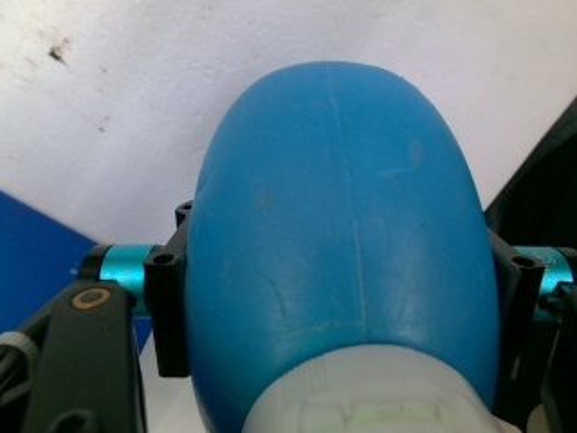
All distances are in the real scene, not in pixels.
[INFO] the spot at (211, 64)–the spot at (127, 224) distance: 4.2 inches.
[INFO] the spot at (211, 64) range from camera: 8.4 inches.
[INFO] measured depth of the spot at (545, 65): 8.7 inches.
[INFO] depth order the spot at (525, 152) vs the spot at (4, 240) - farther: The spot at (525, 152).
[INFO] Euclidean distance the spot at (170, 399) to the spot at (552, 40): 13.1 inches.
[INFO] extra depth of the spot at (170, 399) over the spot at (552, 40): 2.5 inches.
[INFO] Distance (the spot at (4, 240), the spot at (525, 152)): 11.6 inches.
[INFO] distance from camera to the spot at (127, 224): 9.4 inches.
